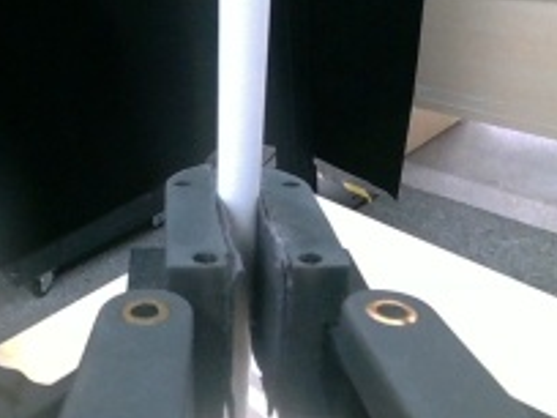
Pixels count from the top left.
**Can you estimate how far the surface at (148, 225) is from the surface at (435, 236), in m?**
0.793 m.

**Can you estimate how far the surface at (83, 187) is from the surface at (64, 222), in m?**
0.104 m.

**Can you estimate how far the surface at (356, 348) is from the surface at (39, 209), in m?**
1.454 m.

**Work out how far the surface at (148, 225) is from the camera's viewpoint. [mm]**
1682 mm.

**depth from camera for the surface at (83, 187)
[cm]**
147.7 cm.

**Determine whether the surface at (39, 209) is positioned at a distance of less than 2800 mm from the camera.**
Yes.

